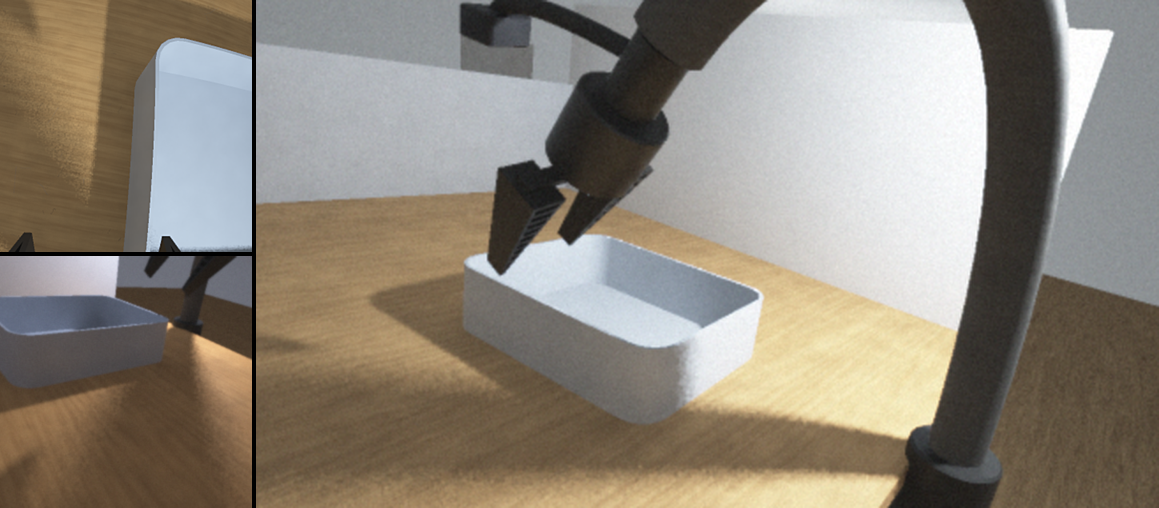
Please report the distance between the lens and the bin located at (224, 183).
36.9 centimetres.
Report the depth value at the point at (4, 106).
32.7 centimetres.
i need the depth for the point at (122, 226)
32.5 centimetres.
Determine whether the point at (44, 97) is located at a distance greater than 17 centimetres from the camera. Write 1 for yes and 0 for no.
1
